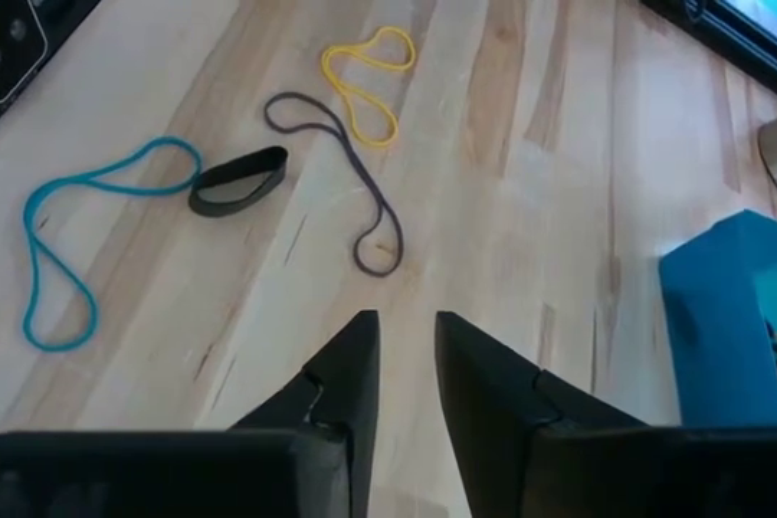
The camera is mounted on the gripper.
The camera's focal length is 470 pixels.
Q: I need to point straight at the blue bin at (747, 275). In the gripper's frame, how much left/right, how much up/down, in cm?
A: right 23.0 cm and down 6.1 cm
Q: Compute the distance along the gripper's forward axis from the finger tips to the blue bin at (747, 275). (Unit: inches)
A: 7.1 in
